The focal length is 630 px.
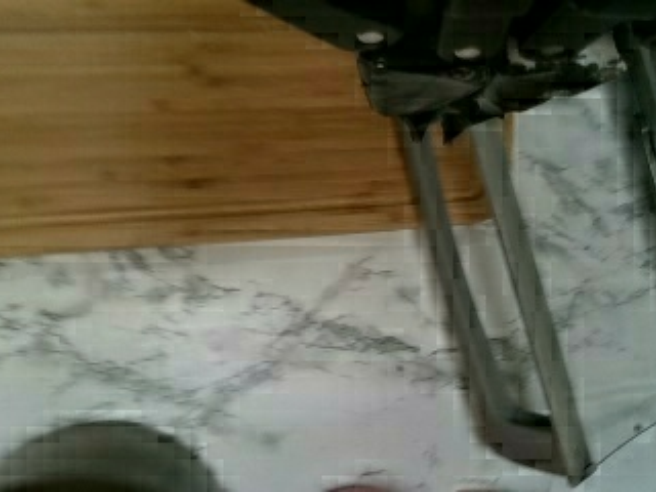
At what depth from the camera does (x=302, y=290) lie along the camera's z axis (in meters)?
0.419

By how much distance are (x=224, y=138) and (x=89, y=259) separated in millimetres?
113

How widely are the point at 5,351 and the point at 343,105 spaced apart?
0.258 meters

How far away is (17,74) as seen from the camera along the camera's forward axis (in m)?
0.377

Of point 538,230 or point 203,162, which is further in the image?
point 538,230

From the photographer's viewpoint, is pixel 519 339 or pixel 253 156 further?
pixel 519 339

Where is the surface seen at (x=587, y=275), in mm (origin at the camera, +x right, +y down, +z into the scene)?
(190, 22, 467)

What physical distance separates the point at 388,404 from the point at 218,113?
221 mm

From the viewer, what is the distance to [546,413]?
17.62 inches

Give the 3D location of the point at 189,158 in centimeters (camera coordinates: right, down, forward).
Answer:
(-8.6, -5.4, 39.4)

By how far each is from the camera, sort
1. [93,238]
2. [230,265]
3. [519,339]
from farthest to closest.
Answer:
[519,339]
[230,265]
[93,238]

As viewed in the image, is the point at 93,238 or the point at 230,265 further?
the point at 230,265

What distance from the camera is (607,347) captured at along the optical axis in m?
0.464

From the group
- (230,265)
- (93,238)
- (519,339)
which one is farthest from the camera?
(519,339)

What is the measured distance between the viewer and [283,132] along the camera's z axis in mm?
409

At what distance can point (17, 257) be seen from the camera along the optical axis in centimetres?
38.1

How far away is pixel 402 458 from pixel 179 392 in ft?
0.502

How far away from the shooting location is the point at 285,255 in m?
0.420

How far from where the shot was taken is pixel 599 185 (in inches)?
18.73

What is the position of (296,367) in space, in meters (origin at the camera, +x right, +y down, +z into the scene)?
(-0.021, 0.080, 0.413)

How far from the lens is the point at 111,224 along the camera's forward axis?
1.249 feet

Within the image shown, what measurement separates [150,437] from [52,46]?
0.804 ft

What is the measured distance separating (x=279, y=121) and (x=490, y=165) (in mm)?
136
